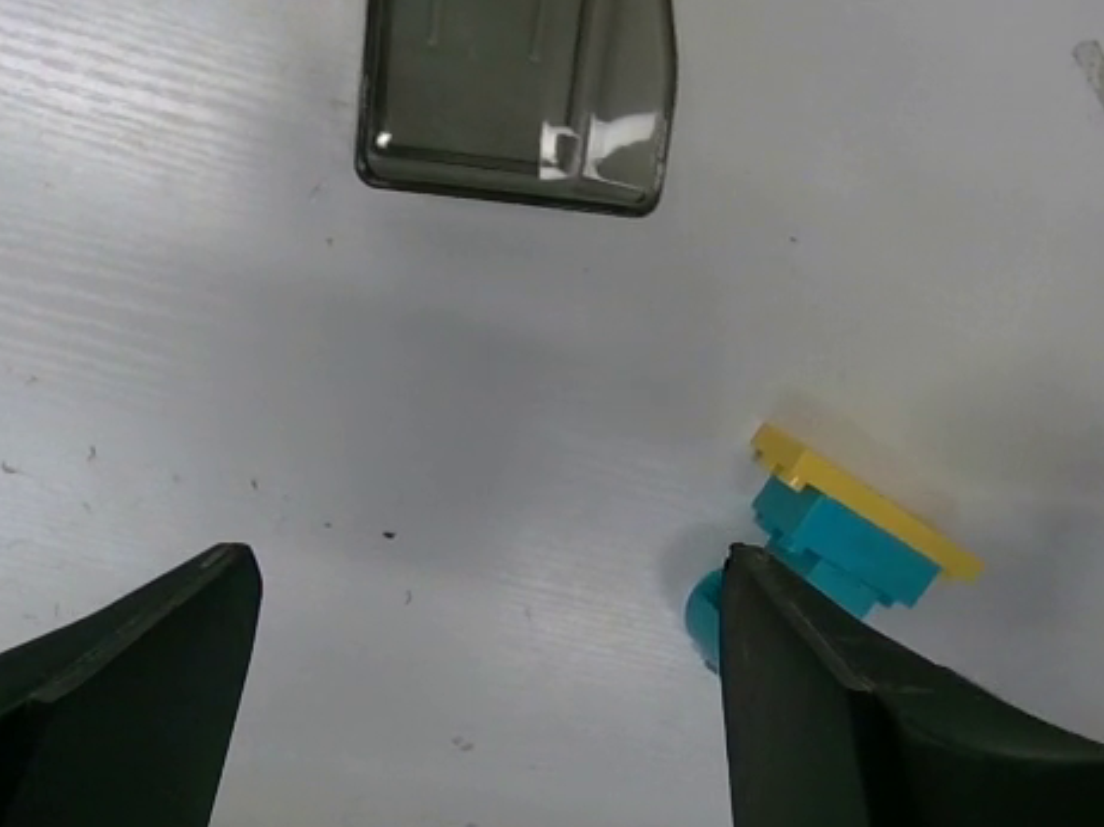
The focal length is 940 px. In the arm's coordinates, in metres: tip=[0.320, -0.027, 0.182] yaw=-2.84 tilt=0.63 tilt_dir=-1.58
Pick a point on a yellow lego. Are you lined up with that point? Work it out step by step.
Yellow lego: at (780, 455)
Where the gripper would land if lowered vertically: (367, 370)
Offset right in the image: about 0.143 m
Offset up in the image: about -0.031 m
Image right, in the arm's axes = (cos(yaw), sin(yaw)) = (cos(-2.84), sin(-2.84)) = (-0.955, -0.297)
Image up, in the arm's axes = (-sin(yaw), cos(yaw)) = (0.297, -0.955)
Move = offset right * image right + offset up * image up = 0.143 * (-0.955, -0.297) + (-0.031) * (0.297, -0.955) = (-0.146, -0.013) m
Goal = tip + move = (0.320, -0.027) + (-0.146, -0.013) = (0.174, -0.040) m
Distance to move = sqrt((-0.146)^2 + (-0.013)^2) = 0.147 m
Lined up (within 0.02 m)? 0.147 >= 0.02, so no
